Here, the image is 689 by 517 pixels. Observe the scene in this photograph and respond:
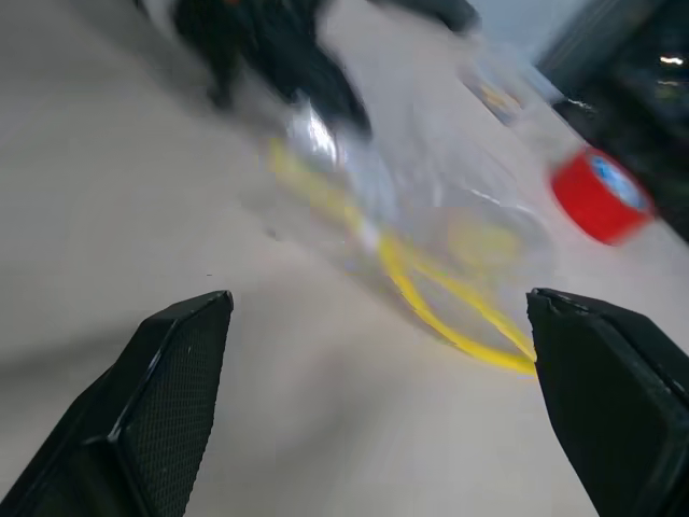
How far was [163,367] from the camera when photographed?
0.216 feet

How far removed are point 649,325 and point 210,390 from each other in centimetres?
8.1

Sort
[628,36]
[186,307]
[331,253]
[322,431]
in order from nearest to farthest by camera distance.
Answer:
[186,307]
[322,431]
[331,253]
[628,36]

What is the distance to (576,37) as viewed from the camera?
81.3 cm

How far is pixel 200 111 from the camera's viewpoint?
0.224 m

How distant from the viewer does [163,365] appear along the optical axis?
0.216 ft

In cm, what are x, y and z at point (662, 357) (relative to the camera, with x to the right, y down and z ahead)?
(4.9, 1.5, 6.3)

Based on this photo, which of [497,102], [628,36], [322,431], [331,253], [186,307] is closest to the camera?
[186,307]

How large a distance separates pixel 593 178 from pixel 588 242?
6.9 cm

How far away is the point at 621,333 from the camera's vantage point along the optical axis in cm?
6.8

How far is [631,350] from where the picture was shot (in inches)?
2.60

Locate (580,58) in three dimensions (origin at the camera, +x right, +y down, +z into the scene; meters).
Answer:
(0.491, -0.407, 0.843)

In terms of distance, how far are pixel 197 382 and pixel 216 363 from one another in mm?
11

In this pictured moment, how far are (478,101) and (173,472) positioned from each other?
53.2 cm

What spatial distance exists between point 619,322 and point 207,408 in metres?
0.076

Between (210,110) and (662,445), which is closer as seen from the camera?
(662,445)

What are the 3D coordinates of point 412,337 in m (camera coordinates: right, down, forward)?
(0.037, 0.040, 0.213)

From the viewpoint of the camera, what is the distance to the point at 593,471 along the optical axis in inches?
2.75

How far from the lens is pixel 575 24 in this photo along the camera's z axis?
81.2cm

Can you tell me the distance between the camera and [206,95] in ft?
0.760

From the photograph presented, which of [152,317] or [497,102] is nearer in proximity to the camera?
[152,317]

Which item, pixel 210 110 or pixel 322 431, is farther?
pixel 210 110
